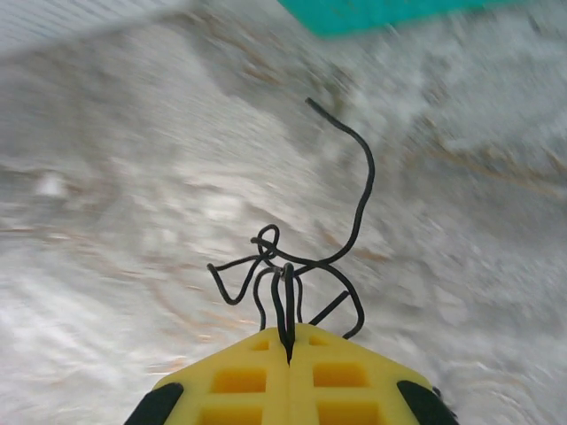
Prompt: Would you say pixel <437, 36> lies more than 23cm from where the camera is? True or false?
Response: False.

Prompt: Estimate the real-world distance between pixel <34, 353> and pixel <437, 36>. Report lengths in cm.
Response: 29.7cm.

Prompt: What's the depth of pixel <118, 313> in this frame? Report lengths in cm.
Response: 20.2cm.

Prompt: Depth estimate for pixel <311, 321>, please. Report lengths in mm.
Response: 169mm.

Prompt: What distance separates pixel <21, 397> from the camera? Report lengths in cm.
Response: 21.3cm.

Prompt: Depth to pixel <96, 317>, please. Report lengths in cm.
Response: 20.7cm.

